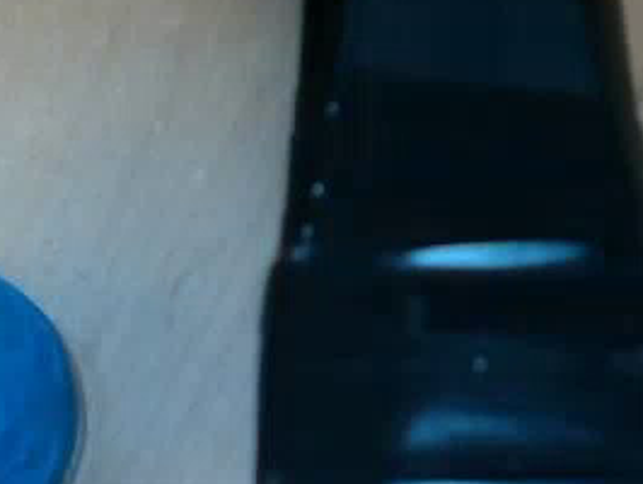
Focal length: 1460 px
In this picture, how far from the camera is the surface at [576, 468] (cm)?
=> Depth: 8.2 centimeters.
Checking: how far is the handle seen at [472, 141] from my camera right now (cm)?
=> It's roughly 9.2 centimeters from the lens.
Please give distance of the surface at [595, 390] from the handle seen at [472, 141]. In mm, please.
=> Approximately 18 millimeters.
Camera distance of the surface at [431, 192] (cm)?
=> 9.0 centimeters, roughly.
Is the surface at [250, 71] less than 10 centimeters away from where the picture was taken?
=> no
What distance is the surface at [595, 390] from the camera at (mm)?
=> It's roughly 84 millimeters from the lens.
